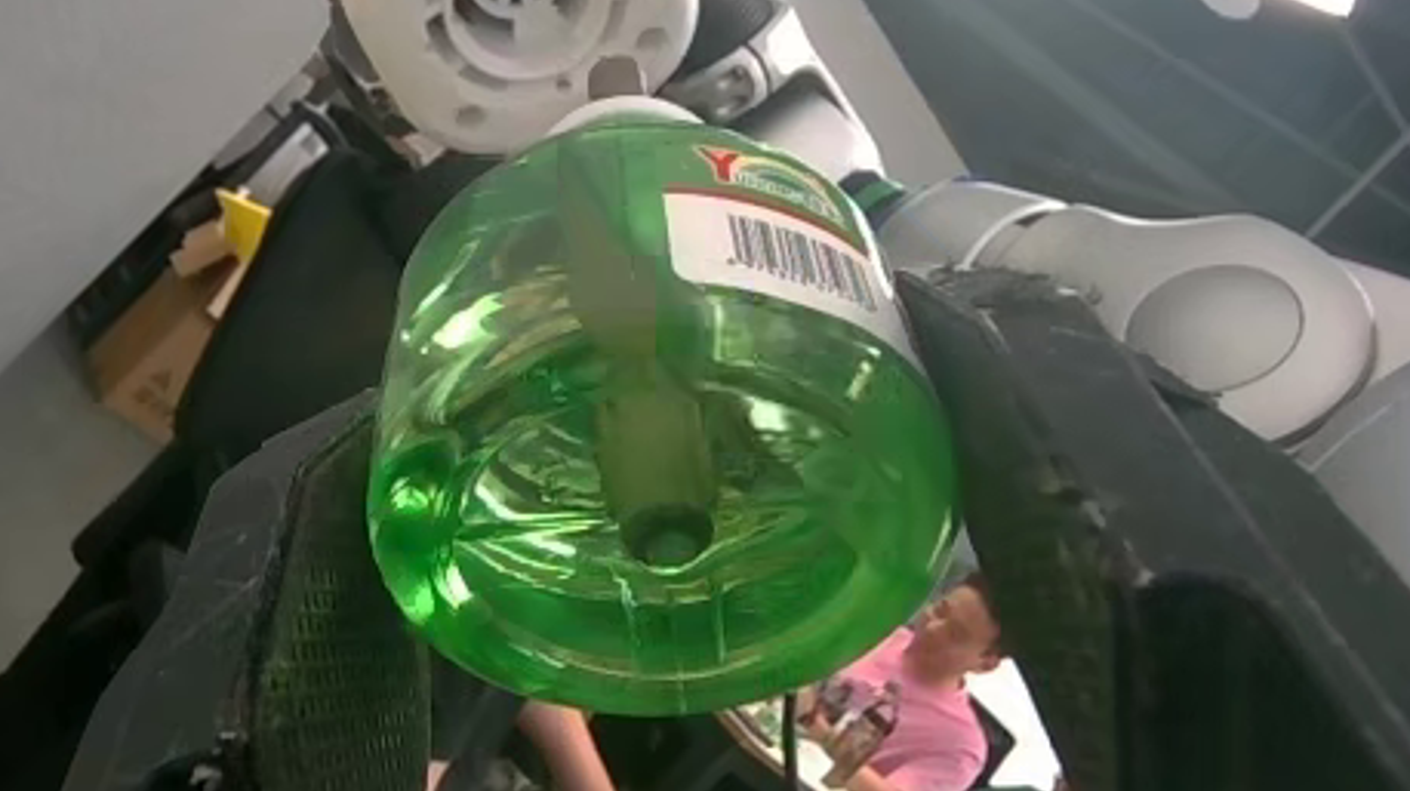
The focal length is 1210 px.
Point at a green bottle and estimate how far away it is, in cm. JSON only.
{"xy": [663, 472], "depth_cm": 8.8}
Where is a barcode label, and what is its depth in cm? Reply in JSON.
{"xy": [731, 241], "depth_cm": 8.8}
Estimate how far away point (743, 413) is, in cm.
8.7
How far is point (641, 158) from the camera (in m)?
0.10
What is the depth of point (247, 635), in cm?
7.1
